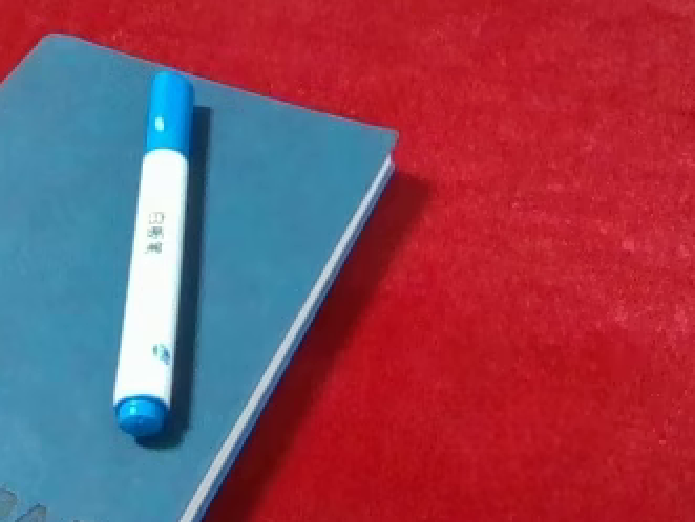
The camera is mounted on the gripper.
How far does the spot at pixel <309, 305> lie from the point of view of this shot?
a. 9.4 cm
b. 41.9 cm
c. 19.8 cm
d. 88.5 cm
b
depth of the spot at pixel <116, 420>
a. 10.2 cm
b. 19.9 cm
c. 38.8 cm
c
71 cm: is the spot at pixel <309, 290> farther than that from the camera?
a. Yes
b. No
b
